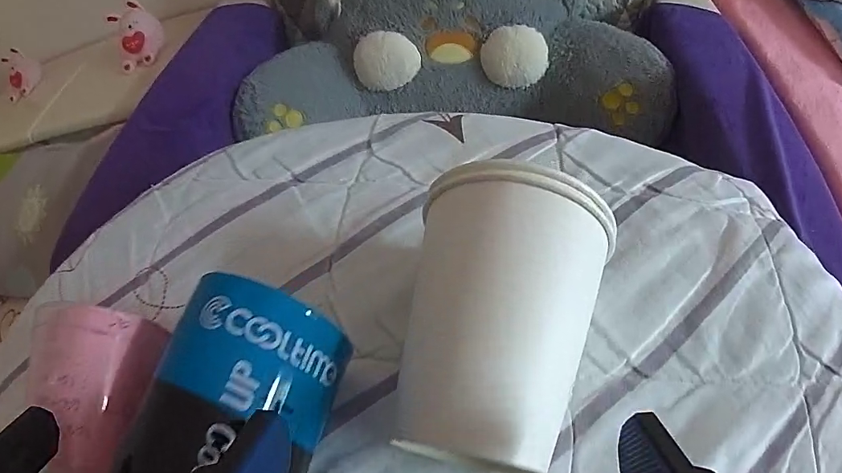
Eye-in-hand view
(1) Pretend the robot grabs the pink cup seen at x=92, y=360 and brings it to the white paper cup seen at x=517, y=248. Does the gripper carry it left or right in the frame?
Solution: right
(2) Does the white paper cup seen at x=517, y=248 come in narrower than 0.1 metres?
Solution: Yes
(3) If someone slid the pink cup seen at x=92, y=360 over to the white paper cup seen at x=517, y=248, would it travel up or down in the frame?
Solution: up
